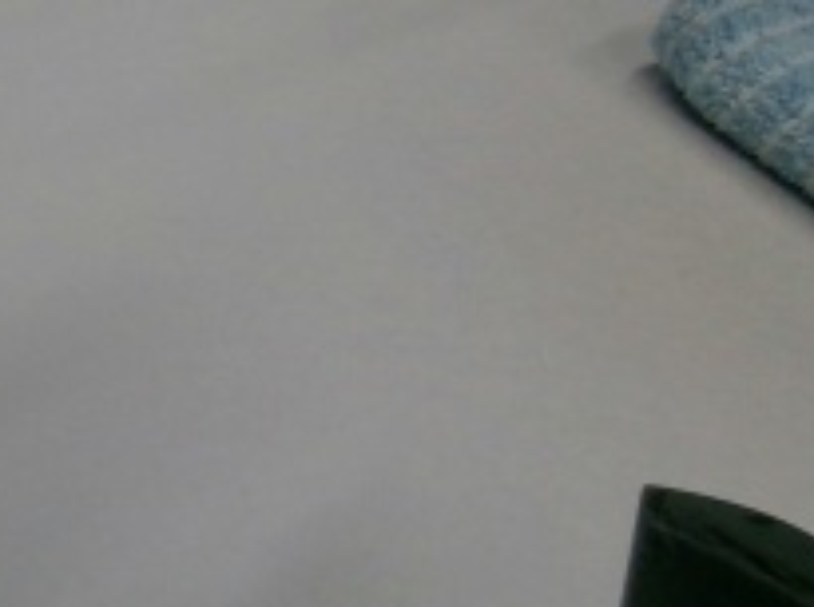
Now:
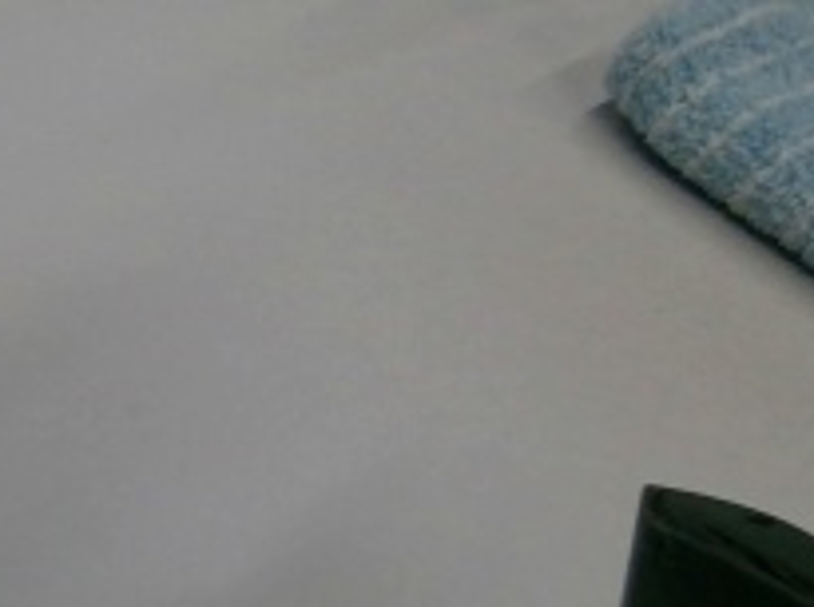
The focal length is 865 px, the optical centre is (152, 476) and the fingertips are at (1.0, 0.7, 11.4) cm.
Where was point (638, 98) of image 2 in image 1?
[679, 56]
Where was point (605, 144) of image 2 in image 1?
[647, 99]
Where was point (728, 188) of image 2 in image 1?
[757, 139]
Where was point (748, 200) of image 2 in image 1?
[774, 150]
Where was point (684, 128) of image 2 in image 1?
[719, 83]
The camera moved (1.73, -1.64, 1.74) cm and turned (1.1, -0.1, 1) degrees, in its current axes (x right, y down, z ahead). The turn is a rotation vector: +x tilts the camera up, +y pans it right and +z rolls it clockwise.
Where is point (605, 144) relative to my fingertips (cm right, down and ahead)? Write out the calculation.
Match in image 1: (647, 99)
Lens distortion: small
Corrected for the turn = (647, 99) rotated by (-1.1, 0.1, -1) degrees = (638, 110)
Disparity in y = 110 − 144 = -34 px
Pixels from centre = 110 − 476 = -366 px
Depth = (focal length × move down − pixels from centre × move ahead) / disparity = (865 × (-1.64) − (-366) × 1.74) / (-34) = (-1418.6 − (-636.84)) / (-34) = -781.76 / (-34) = 23.0 cm
Right of the camera ≈ 12.2 cm
Down from the camera ≈ -8.9 cm
From the fingertips = (right, down, depth) − fingertips = (12.2, -8.9, 23.0) − (1.0, 0.7, 11.4) = (11.2, -9.6, 11.6) cm
Between the fingers? no
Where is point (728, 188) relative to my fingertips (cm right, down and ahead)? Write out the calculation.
Match in image 1: (757, 139)
Lens distortion: small
Corrected for the turn = (757, 139) rotated by (-1.1, 0.1, -1) degrees = (749, 147)
Disparity in y = 147 − 188 = -41 px
Pixels from centre = 147 − 476 = -329 px
Depth = (focal length × move down − pixels from centre × move ahead) / disparity = (865 × (-1.64) − (-329) × 1.74) / (-41) = (-1418.6 − (-572.46)) / (-41) = -846.14 / (-41) = 20.6 cm
Right of the camera ≈ 13.9 cm
Down from the camera ≈ -7.0 cm
From the fingertips = (right, down, depth) − fingertips = (13.9, -7.0, 20.6) − (1.0, 0.7, 11.4) = (12.9, -7.7, 9.2) cm
Between the fingers? no
